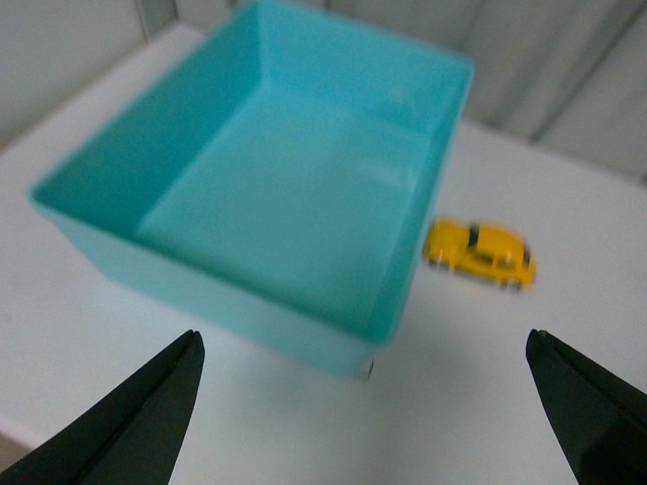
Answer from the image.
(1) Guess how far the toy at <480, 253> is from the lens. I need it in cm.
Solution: 35.4 cm
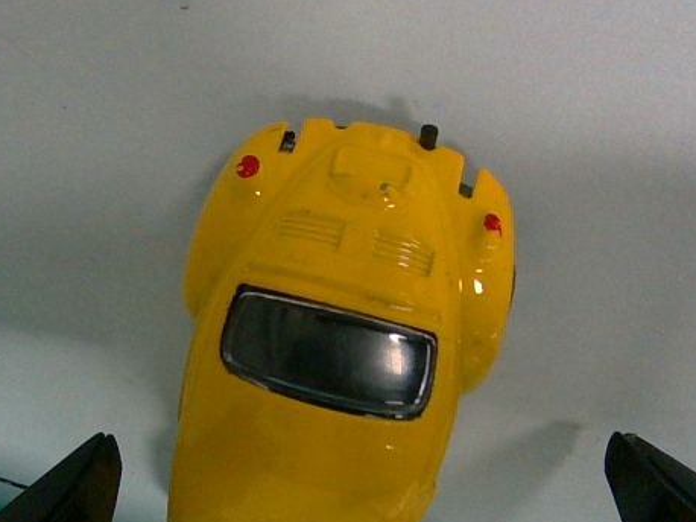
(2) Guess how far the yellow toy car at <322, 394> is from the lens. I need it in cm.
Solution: 7.4 cm
